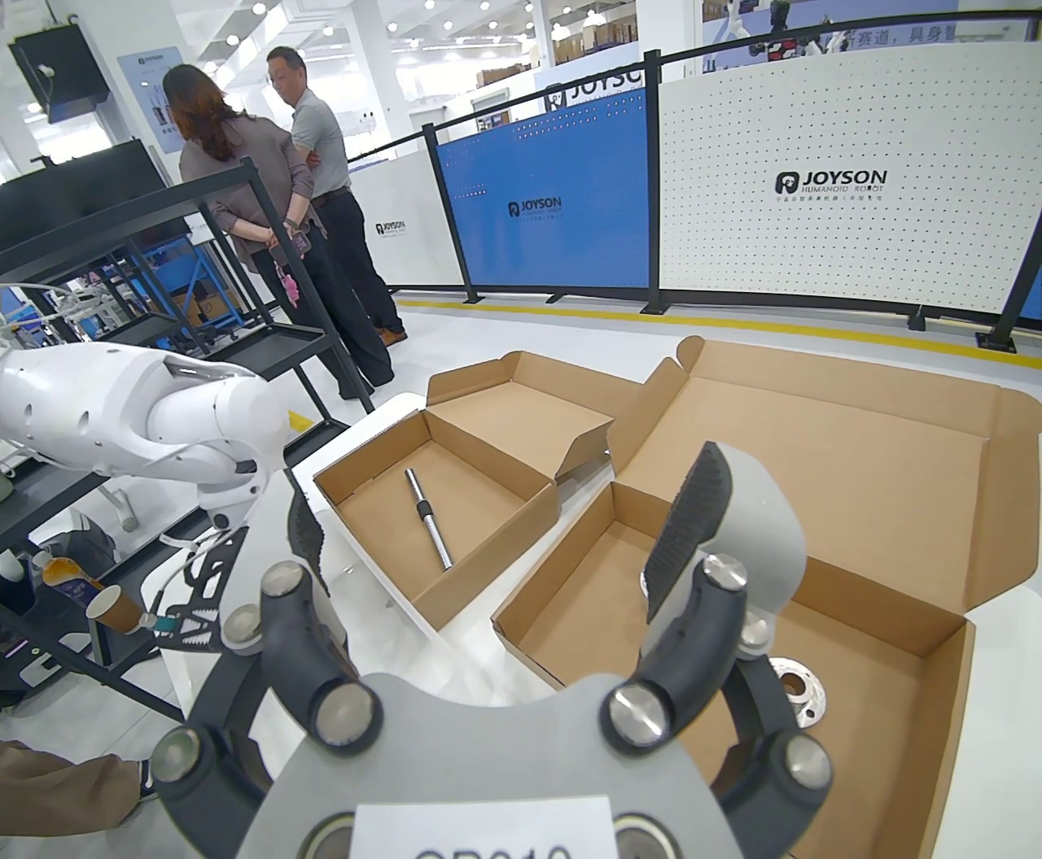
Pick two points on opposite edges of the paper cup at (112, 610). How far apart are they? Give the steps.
Actual size ≈ 9.0 cm
Edges: (97, 595), (133, 630)
Apparent size = √((133 - 97)² + (630 - 595)²) = 50 px
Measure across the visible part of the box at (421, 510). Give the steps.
Actual size ≈ 21.5 cm
Edges: (371, 557), (493, 446)
Apparent size = √((493 - 371)² + (557 - 446)²) = 165 px
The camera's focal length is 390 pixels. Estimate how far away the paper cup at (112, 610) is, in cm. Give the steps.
Depth = focal length · actual size / apparent size = 390 · 9.0 / 50 = 70.2 cm
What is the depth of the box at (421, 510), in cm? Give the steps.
Depth = focal length · actual size / apparent size = 390 · 21.5 / 165 = 50.8 cm
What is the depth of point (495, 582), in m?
0.459
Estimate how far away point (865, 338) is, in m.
1.543
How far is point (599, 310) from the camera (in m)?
2.254
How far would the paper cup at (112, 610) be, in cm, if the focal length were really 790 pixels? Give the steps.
Depth = focal length · actual size / apparent size = 790 · 9.0 / 50 = 142.2 cm
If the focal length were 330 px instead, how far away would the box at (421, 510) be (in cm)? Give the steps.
Depth = focal length · actual size / apparent size = 330 · 21.5 / 165 = 43.0 cm
